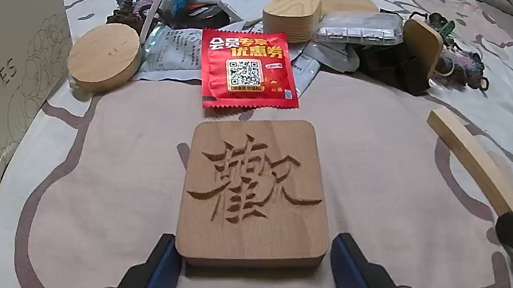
Estimate the square wooden coaster at pixel (252, 202)'s real width, not how big it looks in the image. Round it.
=> roughly 6 cm
Find the depth of the round wooden lid at pixel (103, 61). Round it.
=> roughly 19 cm
Which of these two is further from the camera: the square wooden coaster at pixel (252, 202), the red packet at pixel (245, 69)?
=> the red packet
